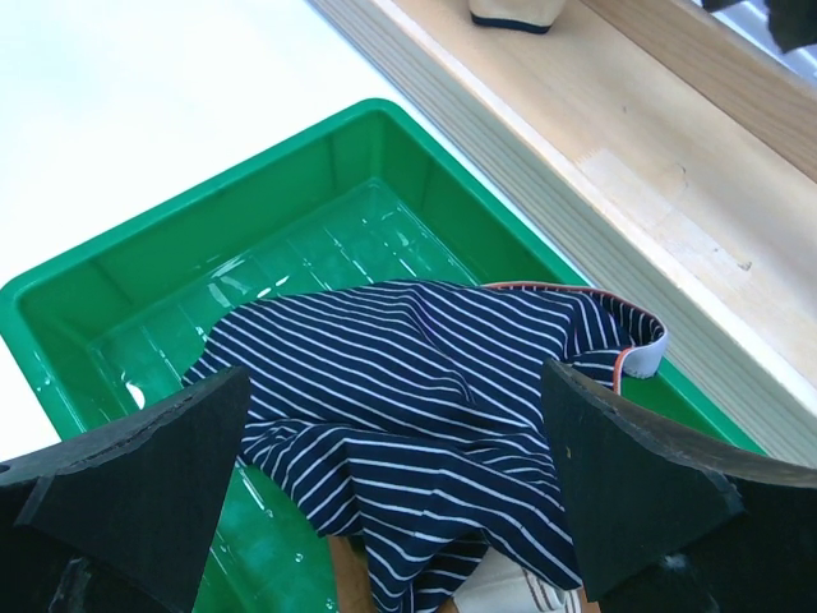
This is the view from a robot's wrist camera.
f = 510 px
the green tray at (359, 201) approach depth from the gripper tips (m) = 0.205
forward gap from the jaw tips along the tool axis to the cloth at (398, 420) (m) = 0.015
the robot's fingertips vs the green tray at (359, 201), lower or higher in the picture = lower
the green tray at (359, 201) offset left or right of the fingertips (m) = 0.030 to the left
